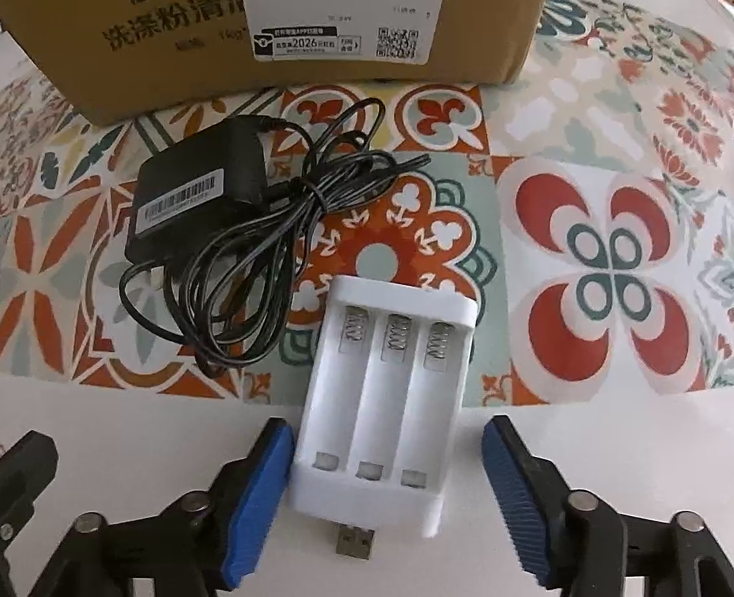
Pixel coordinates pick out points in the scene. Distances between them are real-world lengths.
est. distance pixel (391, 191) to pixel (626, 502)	15 centimetres.
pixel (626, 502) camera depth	11 centimetres.
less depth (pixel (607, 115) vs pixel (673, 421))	Pixel (673, 421).
